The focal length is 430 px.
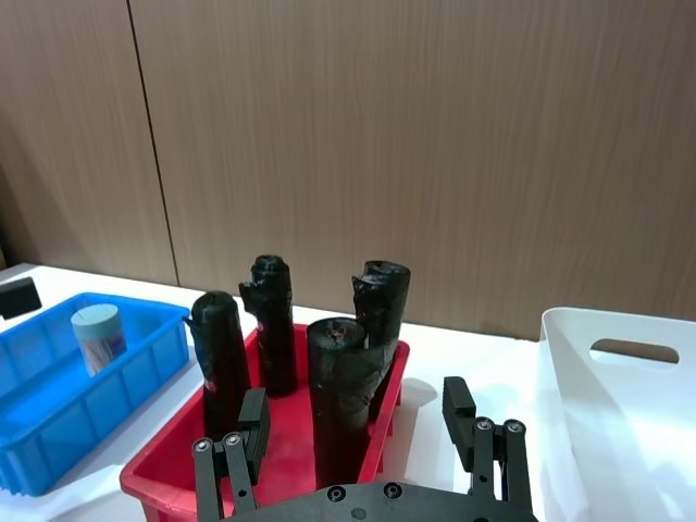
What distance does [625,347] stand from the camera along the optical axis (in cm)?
55.3

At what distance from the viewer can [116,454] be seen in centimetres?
41.3

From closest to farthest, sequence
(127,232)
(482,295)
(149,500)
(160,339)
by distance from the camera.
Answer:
1. (149,500)
2. (160,339)
3. (482,295)
4. (127,232)

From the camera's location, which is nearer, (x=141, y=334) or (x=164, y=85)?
(x=141, y=334)

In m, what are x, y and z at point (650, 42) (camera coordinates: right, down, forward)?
(0.308, -0.221, 0.430)

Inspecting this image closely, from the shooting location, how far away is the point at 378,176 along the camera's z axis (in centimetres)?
57.4

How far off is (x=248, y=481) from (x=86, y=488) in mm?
354

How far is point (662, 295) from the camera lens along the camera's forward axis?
514mm

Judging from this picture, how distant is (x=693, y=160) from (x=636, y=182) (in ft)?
0.175

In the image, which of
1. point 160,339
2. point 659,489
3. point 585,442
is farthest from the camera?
point 160,339

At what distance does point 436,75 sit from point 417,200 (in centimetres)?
15.4

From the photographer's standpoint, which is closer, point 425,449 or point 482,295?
point 425,449

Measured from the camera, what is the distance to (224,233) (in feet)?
2.265

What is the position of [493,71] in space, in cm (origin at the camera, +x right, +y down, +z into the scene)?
(16.8, -21.7, 48.5)

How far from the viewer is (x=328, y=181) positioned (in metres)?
0.600

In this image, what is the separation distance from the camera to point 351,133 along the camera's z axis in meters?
0.565

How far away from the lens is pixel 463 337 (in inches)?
23.79

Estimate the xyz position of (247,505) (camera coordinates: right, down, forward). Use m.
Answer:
(-0.027, 0.067, 0.116)

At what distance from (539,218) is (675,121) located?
16.4cm

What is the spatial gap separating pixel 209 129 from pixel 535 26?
1.462ft

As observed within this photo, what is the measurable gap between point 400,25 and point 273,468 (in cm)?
49.8

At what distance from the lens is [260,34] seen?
21.88 inches

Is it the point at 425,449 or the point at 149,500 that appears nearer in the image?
the point at 149,500
